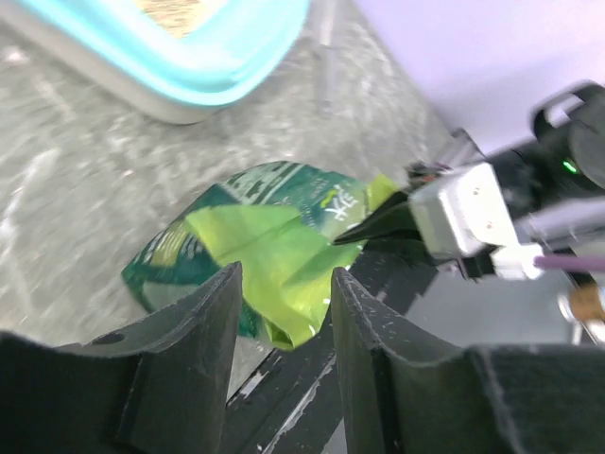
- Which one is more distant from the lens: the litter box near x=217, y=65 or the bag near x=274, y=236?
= litter box
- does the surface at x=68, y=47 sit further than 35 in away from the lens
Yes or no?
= no
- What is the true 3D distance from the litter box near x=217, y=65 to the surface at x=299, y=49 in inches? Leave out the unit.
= 11.3
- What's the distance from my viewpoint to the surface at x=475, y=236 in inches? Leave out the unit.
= 7.5
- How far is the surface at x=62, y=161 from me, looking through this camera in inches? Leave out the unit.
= 14.6
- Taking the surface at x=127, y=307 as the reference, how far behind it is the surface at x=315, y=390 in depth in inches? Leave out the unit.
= 2.8
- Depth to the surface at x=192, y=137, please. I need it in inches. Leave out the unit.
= 17.9
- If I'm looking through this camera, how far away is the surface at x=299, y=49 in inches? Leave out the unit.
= 23.9
